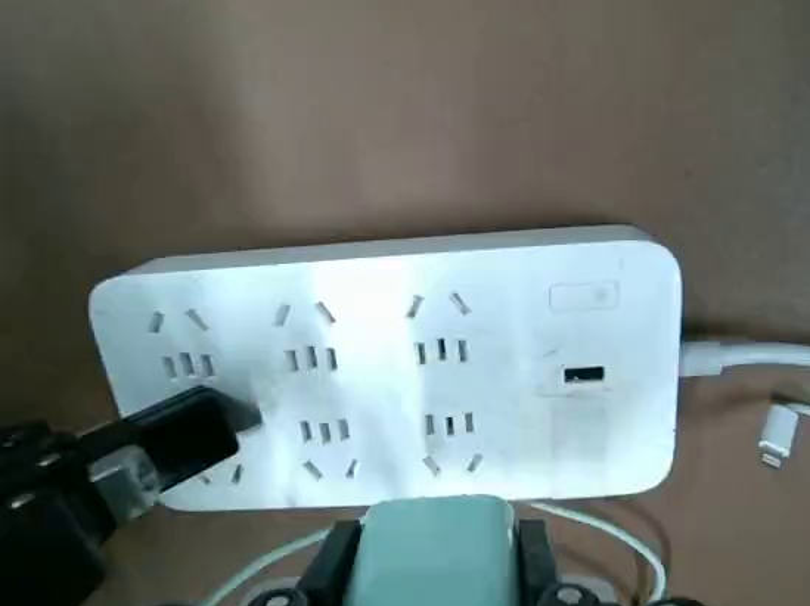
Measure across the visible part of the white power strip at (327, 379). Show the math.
Actual span: about 18.2 cm
Opposite edges: (114, 393), (678, 356)
Span in the image = sqrt((678 - 114)^2 + (393 - 356)^2) = 565 px
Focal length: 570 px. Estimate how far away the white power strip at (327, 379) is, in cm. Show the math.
Distance from the camera = focal length * actual span / span in the image = 570 * 18.2 / 565 = 18.4 cm
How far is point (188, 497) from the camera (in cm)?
20.1
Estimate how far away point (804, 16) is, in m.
0.168
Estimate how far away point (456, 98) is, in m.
0.178
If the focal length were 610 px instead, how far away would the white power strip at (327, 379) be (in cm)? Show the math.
Distance from the camera = focal length * actual span / span in the image = 610 * 18.2 / 565 = 19.6 cm
